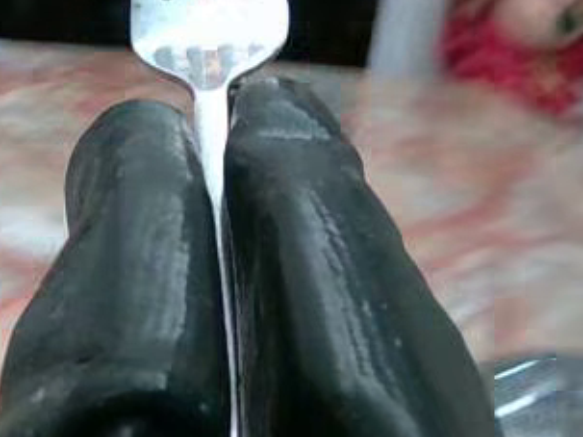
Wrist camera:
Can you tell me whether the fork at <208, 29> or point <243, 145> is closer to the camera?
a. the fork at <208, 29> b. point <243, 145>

b

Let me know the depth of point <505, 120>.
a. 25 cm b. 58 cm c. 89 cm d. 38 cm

c

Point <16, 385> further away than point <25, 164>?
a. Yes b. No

b

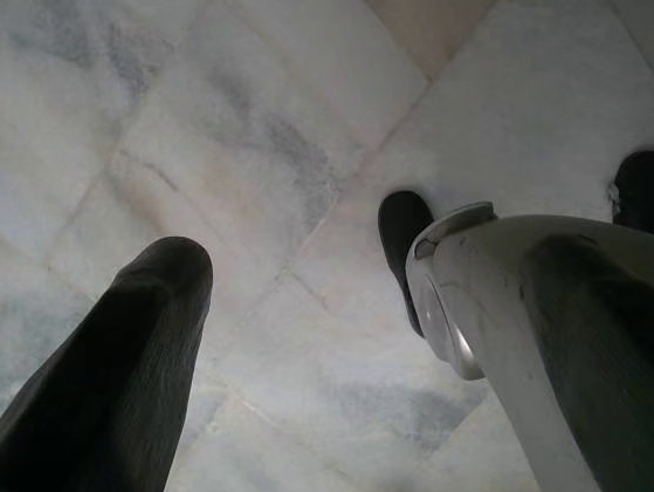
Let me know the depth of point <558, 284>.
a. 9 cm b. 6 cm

a

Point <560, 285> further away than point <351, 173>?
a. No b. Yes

a

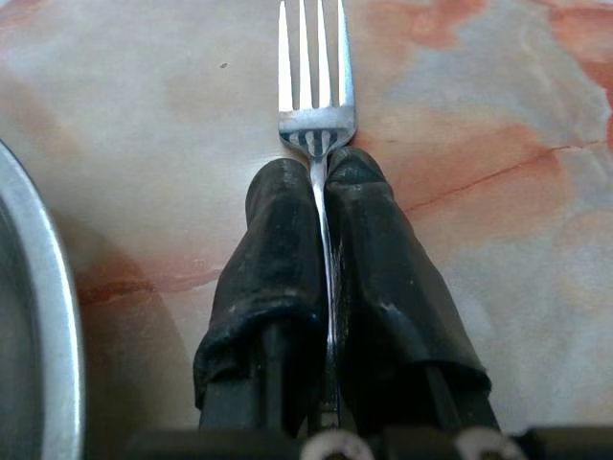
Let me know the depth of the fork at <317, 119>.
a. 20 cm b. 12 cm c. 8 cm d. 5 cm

b

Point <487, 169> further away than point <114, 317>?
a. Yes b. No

a

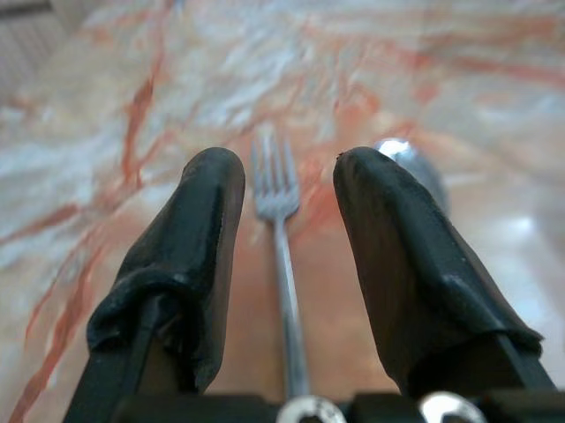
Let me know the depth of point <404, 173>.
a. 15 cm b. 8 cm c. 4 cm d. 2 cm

b

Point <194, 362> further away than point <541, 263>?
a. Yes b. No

b

